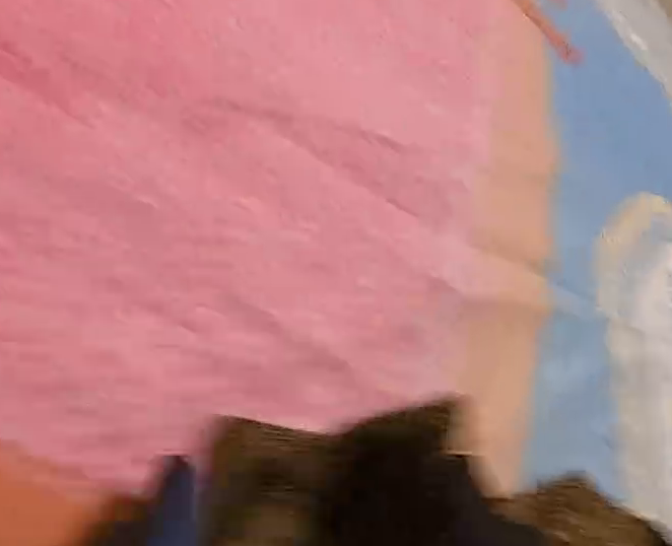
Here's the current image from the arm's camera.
Seen from the camera, pixel (477, 384) lies at a depth of 22.4 cm.
Measured in 3D, the distance from pixel (538, 181) to pixel (278, 393) is 21.3 cm.
Measured point to point, pixel (554, 455) and pixel (228, 383) are 15.0 cm apart.
Given pixel (538, 181) and pixel (554, 455), the farther one from the lens is pixel (538, 181).
The depth of pixel (278, 393) is 16.9 cm.
Along the camera's viewing axis, pixel (228, 383) is 16.0 cm out.
From the lens, pixel (70, 455) is about 12.6 cm away.
From pixel (477, 384) to pixel (70, 455) it is 14.8 cm.
